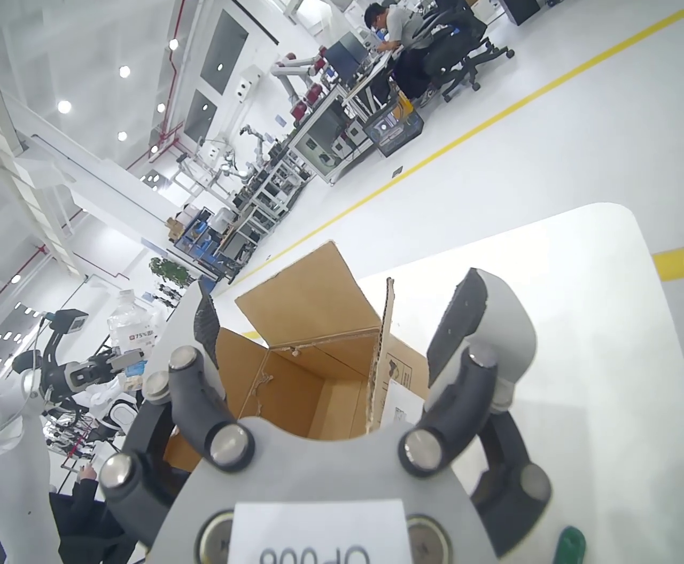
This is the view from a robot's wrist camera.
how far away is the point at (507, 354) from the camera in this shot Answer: Roughly 0.08m.
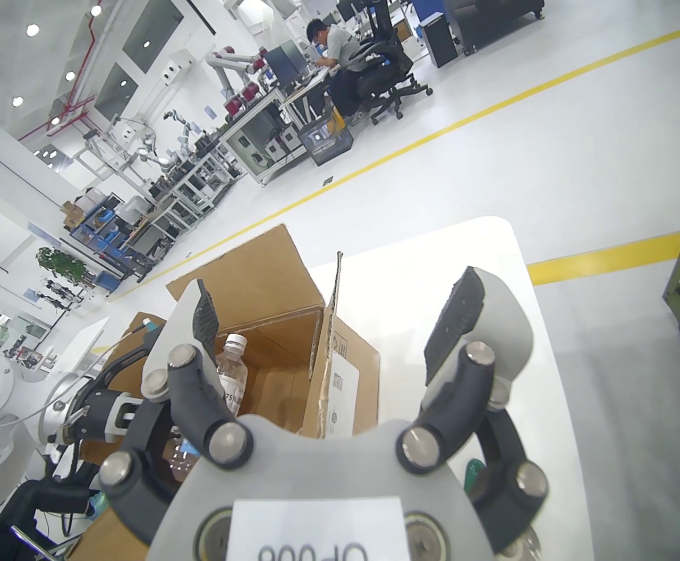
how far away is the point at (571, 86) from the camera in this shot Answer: Roughly 1.45m.
